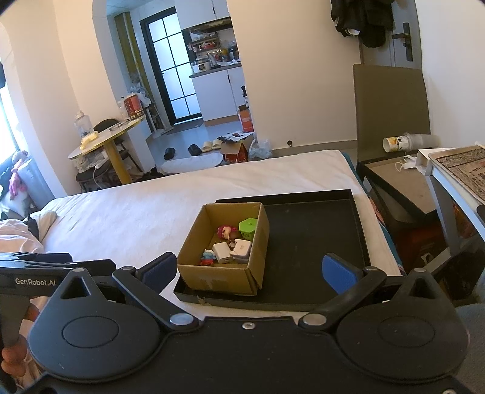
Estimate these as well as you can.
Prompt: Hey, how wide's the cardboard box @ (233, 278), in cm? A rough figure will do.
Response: 17

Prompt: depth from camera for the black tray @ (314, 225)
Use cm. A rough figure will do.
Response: 56

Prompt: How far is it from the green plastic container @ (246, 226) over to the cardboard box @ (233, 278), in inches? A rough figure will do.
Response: 6

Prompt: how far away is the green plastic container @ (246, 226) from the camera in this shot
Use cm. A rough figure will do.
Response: 53

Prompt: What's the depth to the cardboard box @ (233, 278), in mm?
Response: 391

